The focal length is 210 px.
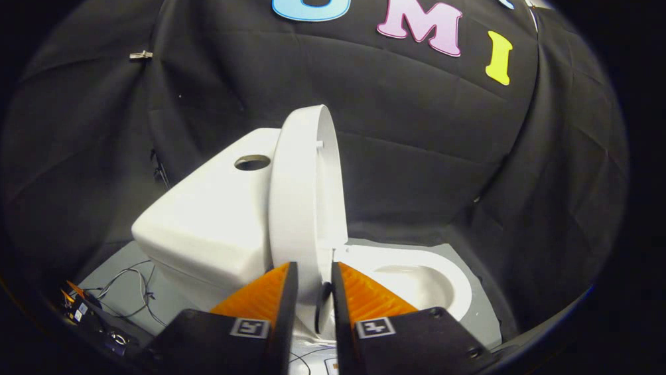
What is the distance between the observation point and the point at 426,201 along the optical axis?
3.547ft

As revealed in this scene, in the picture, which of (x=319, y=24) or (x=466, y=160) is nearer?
(x=319, y=24)

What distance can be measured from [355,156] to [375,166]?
0.347ft

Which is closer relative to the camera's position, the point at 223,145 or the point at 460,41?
the point at 460,41

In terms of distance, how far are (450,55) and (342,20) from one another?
18.04 inches

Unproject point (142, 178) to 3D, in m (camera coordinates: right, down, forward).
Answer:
(-1.020, -0.028, 0.801)

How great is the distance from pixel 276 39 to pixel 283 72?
164mm

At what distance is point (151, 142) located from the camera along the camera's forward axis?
0.777 m

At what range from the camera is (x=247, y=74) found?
0.678 m

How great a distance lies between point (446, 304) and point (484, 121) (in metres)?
0.879

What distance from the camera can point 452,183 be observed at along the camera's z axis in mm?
1001

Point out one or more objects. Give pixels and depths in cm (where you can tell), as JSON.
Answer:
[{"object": "tank", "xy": [205, 220]}, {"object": "lid", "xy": [305, 194]}, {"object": "bowl", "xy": [418, 280], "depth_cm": 62.2}]

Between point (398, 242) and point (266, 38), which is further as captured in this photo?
point (398, 242)

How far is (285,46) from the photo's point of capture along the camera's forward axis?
612 millimetres

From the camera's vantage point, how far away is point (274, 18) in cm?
52.6

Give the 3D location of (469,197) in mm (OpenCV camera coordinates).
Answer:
(808, 85, 1068)

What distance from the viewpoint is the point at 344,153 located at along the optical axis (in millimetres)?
915

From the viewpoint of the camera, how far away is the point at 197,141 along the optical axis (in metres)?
0.884
